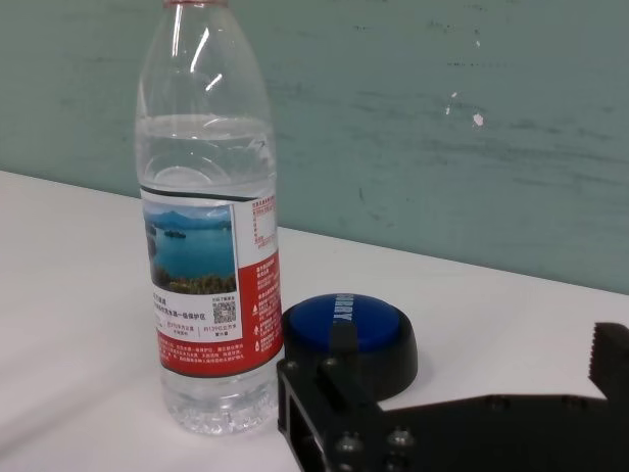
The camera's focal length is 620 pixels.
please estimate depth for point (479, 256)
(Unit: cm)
About 53.1 centimeters
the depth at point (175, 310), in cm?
About 28.5 centimeters
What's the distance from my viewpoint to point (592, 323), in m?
About 0.426 meters
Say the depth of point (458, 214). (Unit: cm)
About 53.1 centimeters
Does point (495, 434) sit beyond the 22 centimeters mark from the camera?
No
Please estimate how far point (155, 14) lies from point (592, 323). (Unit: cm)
About 51.5 centimeters
